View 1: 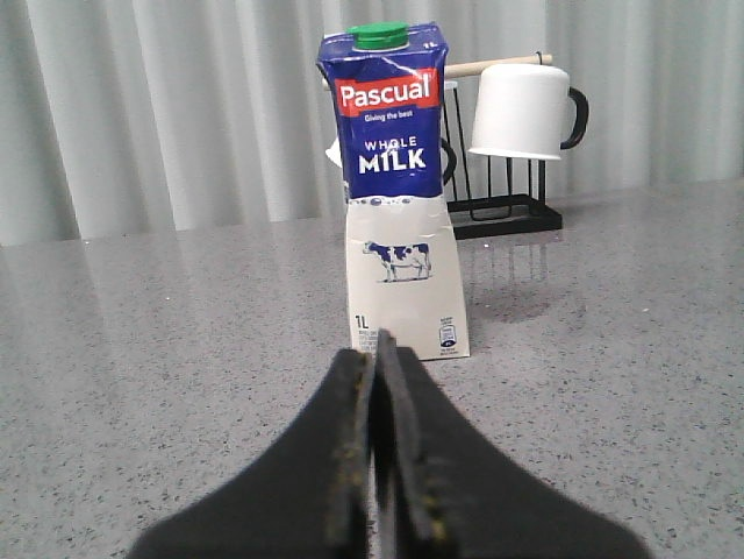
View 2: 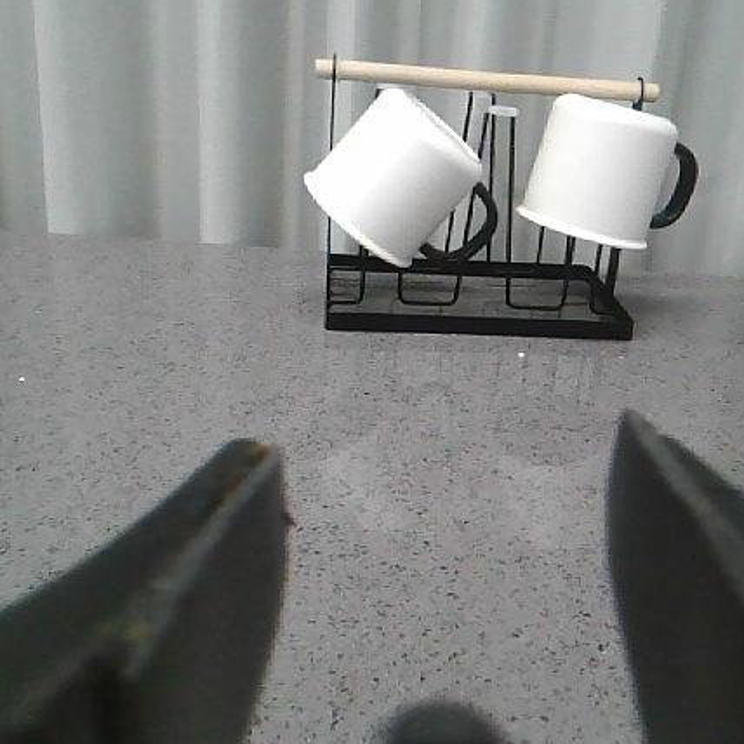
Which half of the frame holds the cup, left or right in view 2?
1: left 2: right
2

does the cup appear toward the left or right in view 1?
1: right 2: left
1

